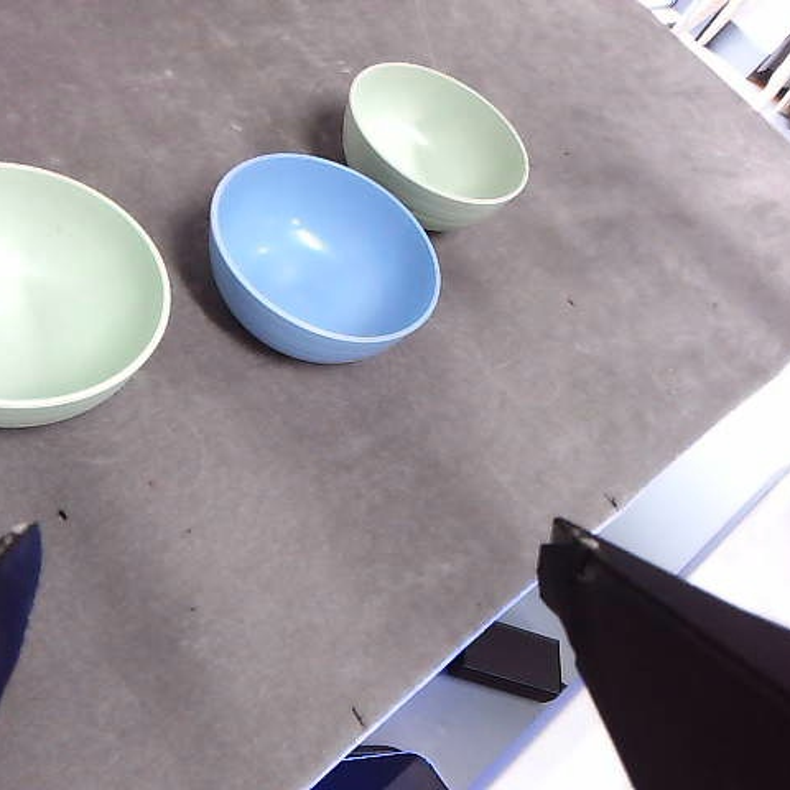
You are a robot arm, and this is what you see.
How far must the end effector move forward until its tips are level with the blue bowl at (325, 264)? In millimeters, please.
360
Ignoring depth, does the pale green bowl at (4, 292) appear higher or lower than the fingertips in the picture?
higher
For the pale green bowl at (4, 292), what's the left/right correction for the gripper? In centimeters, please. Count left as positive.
+14.9
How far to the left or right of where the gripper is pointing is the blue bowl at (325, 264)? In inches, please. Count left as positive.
-0.7
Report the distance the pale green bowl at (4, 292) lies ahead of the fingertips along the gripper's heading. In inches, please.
10.4
